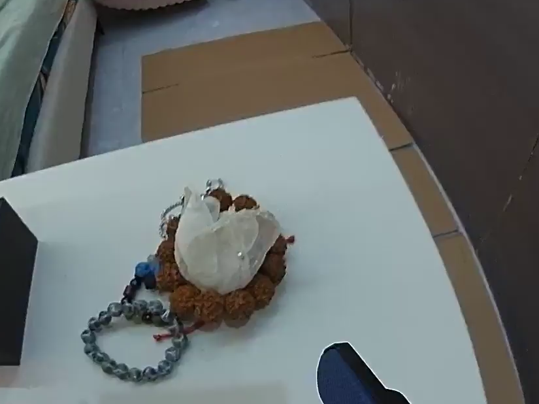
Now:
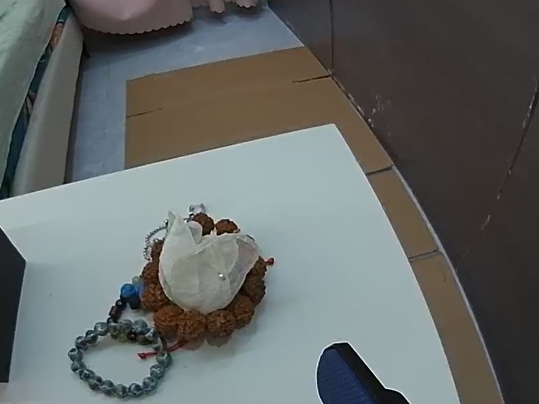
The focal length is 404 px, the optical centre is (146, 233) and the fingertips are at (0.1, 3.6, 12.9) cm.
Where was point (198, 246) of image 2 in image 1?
[216, 224]
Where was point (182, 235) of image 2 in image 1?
[199, 211]
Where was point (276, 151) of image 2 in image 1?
[296, 126]
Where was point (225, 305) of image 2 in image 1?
[244, 285]
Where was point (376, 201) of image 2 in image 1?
[400, 177]
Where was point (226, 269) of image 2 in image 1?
[245, 248]
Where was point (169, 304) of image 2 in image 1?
[186, 284]
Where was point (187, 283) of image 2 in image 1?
[204, 262]
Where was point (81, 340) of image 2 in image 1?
[94, 322]
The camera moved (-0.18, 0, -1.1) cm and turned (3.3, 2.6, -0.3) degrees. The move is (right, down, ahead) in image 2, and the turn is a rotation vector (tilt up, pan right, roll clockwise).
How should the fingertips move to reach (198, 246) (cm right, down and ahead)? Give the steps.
Same point in image 1: (216, 224)
Lens distortion: small
With the camera's turn undone = (216, 224) rotated by (-3.3, -2.6, 0.3) degrees = (197, 248)
Parallax in y = 248 − 246 = 2 px, too small to triangulate
Depth by eye ≈ 24.5 cm
Right of the camera = (x − centre x) × depth / focal length = (198 − 146) × 24.5 / 404 = 3.2 cm
Down from the camera = (y − centre y) × depth / focal length = (246 − 233) × 24.5 / 404 = 0.8 cm
From the fingertips = (right, down, depth) − fingertips = (3.2, 0.8, 24.5) − (0.1, 3.6, 12.9) = (3.1, -2.8, 11.6) cm
Between the fingers? no
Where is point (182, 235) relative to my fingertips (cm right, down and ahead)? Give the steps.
Same point in image 1: (199, 211)
Lens distortion: small
With the camera's turn undone = (199, 211) rotated by (-3.3, -2.6, 0.3) degrees = (180, 235)
Parallax in x = 180 − 182 = -2 px, too small to triangulate
Depth by eye ≈ 25.4 cm
Right of the camera = (x − centre x) × depth / focal length = (182 − 146) × 25.4 / 404 = 2.3 cm
Down from the camera = (y − centre y) × depth / focal length = (235 − 233) × 25.4 / 404 = 0.1 cm
From the fingertips = (right, down, depth) − fingertips = (2.3, 0.1, 25.4) − (0.1, 3.6, 12.9) = (2.2, -3.5, 12.5) cm
Between the fingers? no
